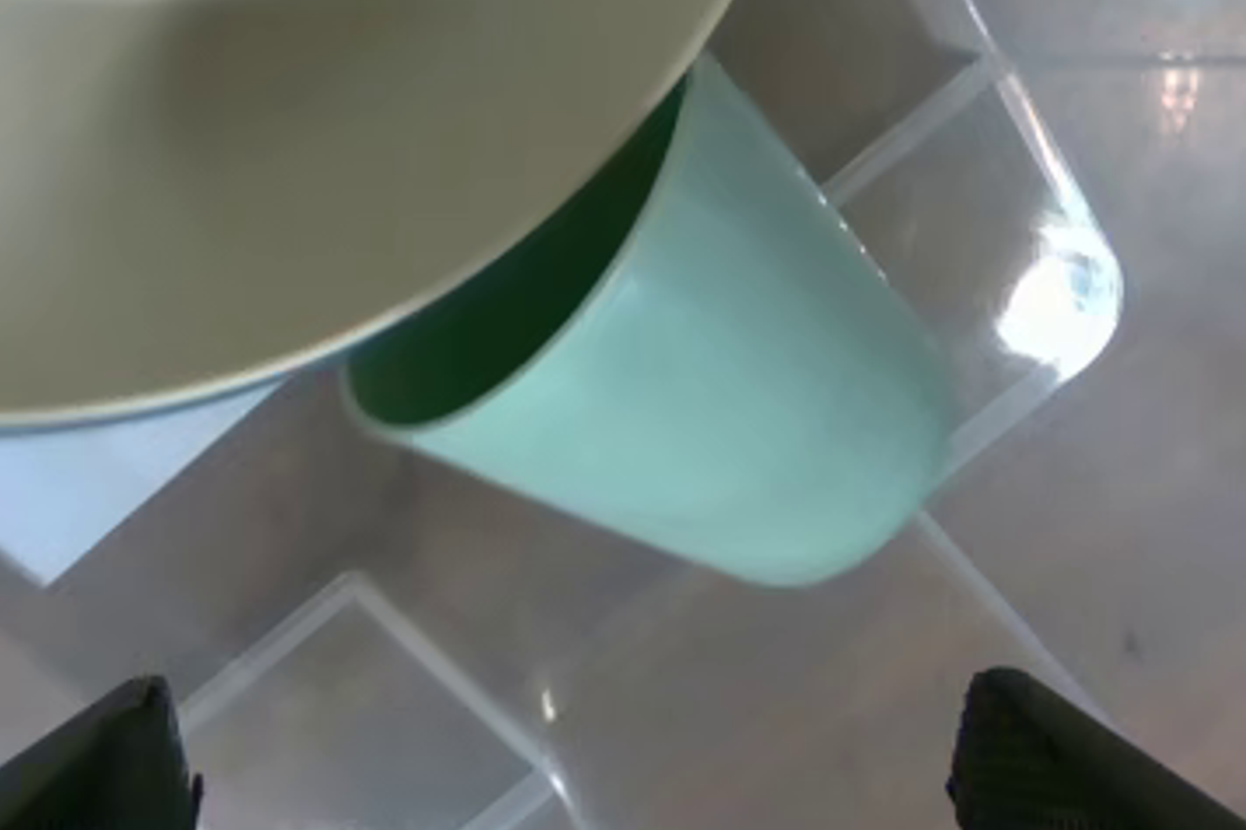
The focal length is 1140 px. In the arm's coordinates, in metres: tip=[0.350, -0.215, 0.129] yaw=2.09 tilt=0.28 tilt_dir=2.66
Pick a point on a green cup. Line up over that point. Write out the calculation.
Green cup: at (684, 365)
Spot straight below the gripper: (470, 448)
Offset right in the picture ≈ 0.029 m
Offset up in the picture ≈ 0.010 m
Picture right, in the arm's axes = (cos(yaw), sin(yaw)) = (cos(2.09), sin(2.09)) = (-0.496, 0.868)
Picture up, in the arm's axes = (-sin(yaw), cos(yaw)) = (-0.868, -0.496)
Move = offset right · picture right + offset up · picture up = 0.029 · (-0.496, 0.868) + 0.010 · (-0.868, -0.496) = (-0.023, 0.020) m
Target = tip + move = (0.350, -0.215) + (-0.023, 0.020) = (0.327, -0.195) m
Distance to move = √((-0.023)² + 0.020²) = 0.030 m
Lined up already (within 0.02 m)? 0.030 ≥ 0.02, so no
